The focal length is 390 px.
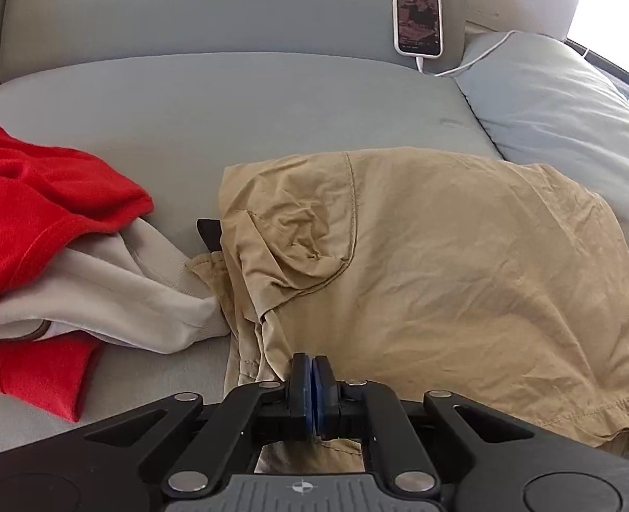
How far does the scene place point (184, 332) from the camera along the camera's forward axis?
0.170 metres

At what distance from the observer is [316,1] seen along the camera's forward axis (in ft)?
1.791

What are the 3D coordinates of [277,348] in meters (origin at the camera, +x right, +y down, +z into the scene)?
(-0.014, 0.036, 0.148)

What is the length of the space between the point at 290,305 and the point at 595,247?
0.210 m

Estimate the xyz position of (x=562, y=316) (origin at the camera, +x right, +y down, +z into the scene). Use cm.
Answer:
(13.7, 3.2, 18.0)

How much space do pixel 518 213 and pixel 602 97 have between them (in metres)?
0.449

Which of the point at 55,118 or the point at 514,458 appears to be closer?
the point at 514,458

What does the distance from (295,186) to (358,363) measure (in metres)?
0.092

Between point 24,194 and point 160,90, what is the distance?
1.146 ft

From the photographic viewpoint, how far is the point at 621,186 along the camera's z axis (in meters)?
0.330

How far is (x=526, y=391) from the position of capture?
151mm

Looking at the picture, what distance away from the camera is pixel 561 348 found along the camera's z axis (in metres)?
0.168

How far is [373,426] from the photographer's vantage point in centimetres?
7.8

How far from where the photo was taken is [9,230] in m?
0.129

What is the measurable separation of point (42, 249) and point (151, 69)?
458 millimetres

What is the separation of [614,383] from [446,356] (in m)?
0.112

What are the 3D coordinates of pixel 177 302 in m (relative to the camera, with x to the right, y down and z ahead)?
(-0.061, 0.020, 0.163)

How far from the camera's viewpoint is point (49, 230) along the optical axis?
13.9 centimetres

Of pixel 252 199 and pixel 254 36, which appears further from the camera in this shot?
pixel 254 36

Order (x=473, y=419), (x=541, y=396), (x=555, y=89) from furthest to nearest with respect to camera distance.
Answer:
(x=555, y=89) → (x=541, y=396) → (x=473, y=419)

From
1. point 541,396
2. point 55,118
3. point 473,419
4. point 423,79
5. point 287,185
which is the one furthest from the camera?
point 423,79

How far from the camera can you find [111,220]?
20.0 cm
